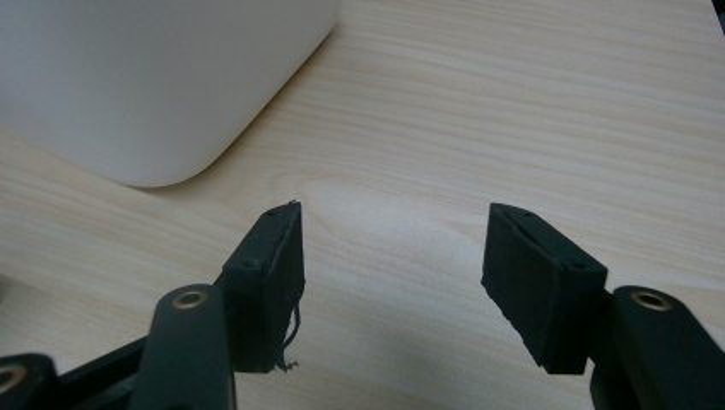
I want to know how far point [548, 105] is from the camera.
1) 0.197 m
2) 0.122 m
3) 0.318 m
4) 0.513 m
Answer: 1)
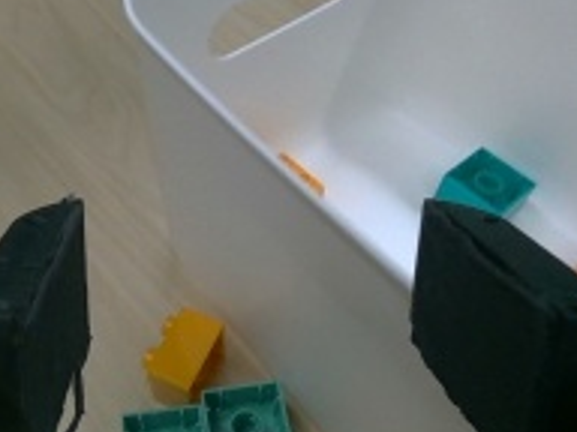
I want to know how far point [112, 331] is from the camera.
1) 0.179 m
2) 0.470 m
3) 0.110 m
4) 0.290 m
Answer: 4)
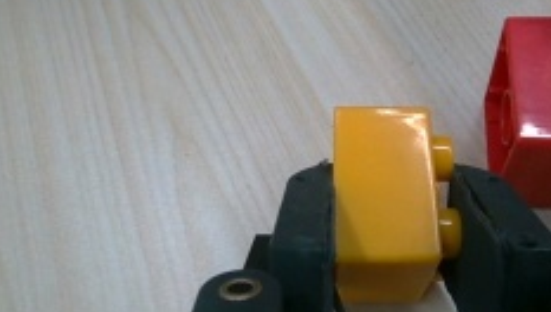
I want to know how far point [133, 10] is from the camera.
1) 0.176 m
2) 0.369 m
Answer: 1)
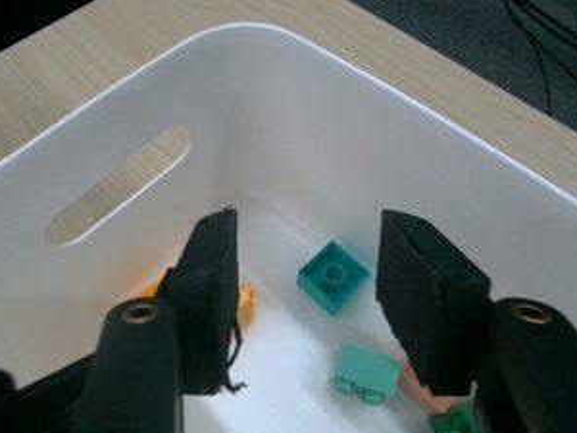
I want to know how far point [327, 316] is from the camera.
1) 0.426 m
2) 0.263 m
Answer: 2)
